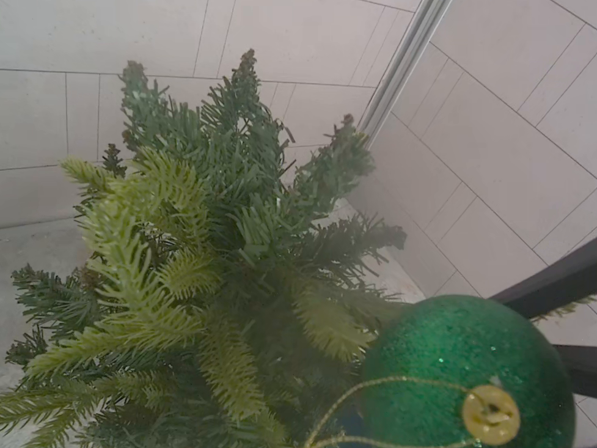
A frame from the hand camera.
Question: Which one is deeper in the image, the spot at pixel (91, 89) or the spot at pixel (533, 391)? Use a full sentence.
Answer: Ranking the spot at pixel (533, 391) and the spot at pixel (91, 89) by depth, the farther comes out as the spot at pixel (91, 89).

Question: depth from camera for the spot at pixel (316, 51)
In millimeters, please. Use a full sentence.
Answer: The camera sees the spot at pixel (316, 51) at a depth of 649 millimetres.

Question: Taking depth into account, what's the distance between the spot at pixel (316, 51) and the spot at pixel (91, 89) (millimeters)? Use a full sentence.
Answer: The estimated distance from the spot at pixel (91, 89) to the spot at pixel (316, 51) is 328 millimetres.

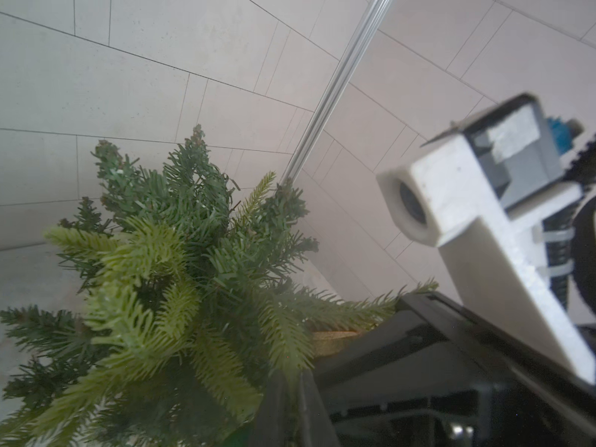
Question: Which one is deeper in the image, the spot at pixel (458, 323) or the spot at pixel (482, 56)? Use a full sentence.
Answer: Ranking the spot at pixel (482, 56) and the spot at pixel (458, 323) by depth, the farther comes out as the spot at pixel (482, 56).

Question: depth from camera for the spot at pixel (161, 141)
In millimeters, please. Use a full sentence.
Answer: The camera sees the spot at pixel (161, 141) at a depth of 483 millimetres.

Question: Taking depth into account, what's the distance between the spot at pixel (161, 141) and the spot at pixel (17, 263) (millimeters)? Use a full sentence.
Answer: The estimated distance from the spot at pixel (17, 263) to the spot at pixel (161, 141) is 298 millimetres.

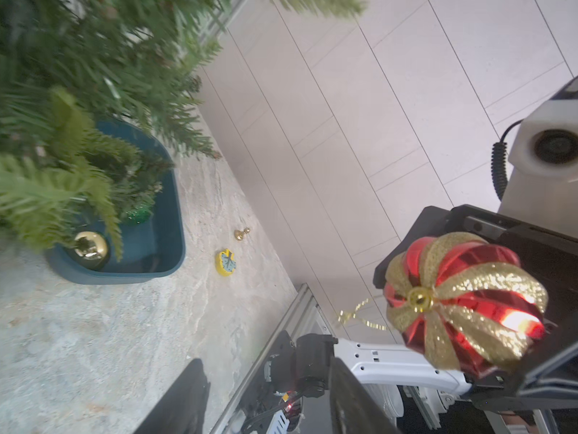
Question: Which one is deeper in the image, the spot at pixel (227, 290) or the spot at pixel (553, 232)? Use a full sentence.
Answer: Ranking the spot at pixel (553, 232) and the spot at pixel (227, 290) by depth, the farther comes out as the spot at pixel (227, 290).

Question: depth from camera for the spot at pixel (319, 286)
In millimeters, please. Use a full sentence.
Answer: The camera sees the spot at pixel (319, 286) at a depth of 762 millimetres.

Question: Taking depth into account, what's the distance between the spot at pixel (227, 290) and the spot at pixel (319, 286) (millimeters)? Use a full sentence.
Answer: The estimated distance from the spot at pixel (319, 286) to the spot at pixel (227, 290) is 358 millimetres.

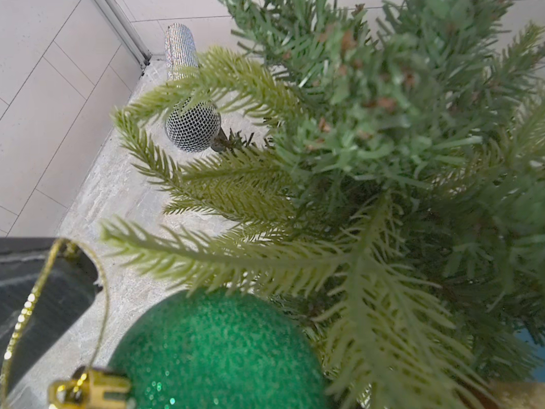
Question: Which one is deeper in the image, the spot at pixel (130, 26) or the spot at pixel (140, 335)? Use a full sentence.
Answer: Ranking the spot at pixel (140, 335) and the spot at pixel (130, 26) by depth, the farther comes out as the spot at pixel (130, 26).

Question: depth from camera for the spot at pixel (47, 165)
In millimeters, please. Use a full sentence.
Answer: The camera sees the spot at pixel (47, 165) at a depth of 629 millimetres.

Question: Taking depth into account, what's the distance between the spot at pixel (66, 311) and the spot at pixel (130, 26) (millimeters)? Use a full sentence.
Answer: The estimated distance from the spot at pixel (130, 26) to the spot at pixel (66, 311) is 774 millimetres.

